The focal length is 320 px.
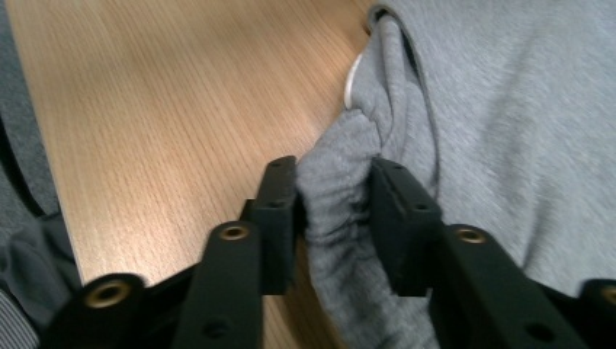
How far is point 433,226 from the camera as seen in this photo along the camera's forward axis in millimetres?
71

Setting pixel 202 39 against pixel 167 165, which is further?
pixel 202 39

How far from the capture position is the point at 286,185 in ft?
0.269

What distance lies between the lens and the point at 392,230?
7.8 cm

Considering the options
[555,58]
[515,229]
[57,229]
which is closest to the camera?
[515,229]

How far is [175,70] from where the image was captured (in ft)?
0.437

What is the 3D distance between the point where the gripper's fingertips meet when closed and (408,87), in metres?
0.053

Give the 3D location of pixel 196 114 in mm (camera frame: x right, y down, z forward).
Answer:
(-44, -24, 125)

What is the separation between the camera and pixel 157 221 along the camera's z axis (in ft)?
0.346

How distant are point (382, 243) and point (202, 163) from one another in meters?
0.071

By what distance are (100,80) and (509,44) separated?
183 millimetres

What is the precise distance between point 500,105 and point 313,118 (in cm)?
7.7

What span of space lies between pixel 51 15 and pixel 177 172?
0.098 metres

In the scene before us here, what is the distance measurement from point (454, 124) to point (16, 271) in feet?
0.758

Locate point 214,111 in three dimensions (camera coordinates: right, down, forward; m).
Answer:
(-0.037, -0.025, 0.127)

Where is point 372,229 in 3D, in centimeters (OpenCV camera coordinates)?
(1.9, 1.6, 9.3)

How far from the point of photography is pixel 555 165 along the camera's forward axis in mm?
116

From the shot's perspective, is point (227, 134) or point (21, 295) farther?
point (21, 295)

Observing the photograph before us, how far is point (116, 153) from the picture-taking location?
11.4cm

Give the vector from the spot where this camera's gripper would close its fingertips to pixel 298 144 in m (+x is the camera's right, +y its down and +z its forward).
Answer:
(-0.012, -0.018, 0.013)

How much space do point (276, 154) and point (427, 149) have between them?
0.055m

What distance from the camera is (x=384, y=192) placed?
0.084 metres

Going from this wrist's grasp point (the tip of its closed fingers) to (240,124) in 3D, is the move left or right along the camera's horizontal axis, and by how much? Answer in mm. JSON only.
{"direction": "left", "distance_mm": 35}

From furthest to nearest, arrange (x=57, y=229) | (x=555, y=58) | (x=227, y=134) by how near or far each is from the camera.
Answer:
(x=57, y=229), (x=555, y=58), (x=227, y=134)

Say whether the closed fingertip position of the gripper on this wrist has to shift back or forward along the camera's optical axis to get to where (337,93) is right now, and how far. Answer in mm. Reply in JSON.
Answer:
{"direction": "forward", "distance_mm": 26}

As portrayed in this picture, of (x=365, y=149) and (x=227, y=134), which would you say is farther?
(x=227, y=134)

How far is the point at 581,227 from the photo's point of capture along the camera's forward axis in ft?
0.339
